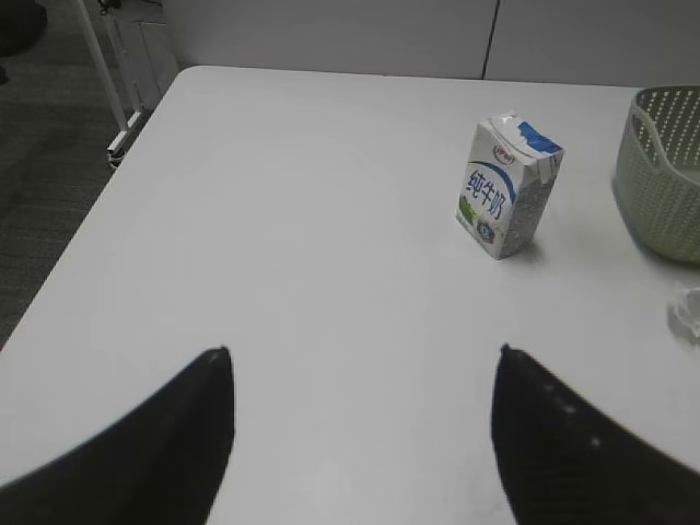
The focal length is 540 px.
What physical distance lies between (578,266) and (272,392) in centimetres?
28.5

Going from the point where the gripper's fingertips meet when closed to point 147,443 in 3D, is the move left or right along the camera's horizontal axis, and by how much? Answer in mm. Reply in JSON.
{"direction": "left", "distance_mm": 33}

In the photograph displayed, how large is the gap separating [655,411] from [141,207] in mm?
469

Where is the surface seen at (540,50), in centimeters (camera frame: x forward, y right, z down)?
(69.0, 23.9, -25.1)

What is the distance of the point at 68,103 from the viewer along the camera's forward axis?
202.1cm

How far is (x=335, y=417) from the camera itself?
369mm

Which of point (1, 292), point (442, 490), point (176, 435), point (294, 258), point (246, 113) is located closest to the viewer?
point (176, 435)

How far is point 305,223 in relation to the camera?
512 millimetres

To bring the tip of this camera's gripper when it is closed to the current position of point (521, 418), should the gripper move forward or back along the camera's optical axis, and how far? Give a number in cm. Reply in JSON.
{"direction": "back", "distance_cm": 1.8}

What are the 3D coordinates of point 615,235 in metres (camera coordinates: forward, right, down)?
(0.505, 0.245, -0.011)

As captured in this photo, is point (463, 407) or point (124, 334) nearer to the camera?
point (463, 407)

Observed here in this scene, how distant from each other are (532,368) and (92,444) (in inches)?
3.12

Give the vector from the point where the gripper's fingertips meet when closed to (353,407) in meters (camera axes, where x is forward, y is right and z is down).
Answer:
(0.254, -0.002, 0.079)

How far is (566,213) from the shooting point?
526 mm

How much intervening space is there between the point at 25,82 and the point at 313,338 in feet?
7.293

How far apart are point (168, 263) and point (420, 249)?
0.224 metres

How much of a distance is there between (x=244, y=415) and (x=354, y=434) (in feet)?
0.252

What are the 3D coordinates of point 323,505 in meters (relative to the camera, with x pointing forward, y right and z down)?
(0.327, -0.018, 0.157)

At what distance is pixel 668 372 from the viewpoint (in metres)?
0.399

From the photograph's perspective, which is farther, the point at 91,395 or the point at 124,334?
the point at 124,334

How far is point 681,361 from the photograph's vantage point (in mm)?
406

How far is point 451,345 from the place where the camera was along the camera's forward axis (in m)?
0.413

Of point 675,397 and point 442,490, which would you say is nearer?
point 442,490

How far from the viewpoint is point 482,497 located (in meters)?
0.333

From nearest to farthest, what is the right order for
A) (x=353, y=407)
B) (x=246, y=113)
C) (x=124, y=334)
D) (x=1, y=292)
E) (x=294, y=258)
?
(x=353, y=407) < (x=124, y=334) < (x=294, y=258) < (x=246, y=113) < (x=1, y=292)

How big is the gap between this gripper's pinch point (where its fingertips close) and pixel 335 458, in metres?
0.251

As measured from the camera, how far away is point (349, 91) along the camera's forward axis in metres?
0.696
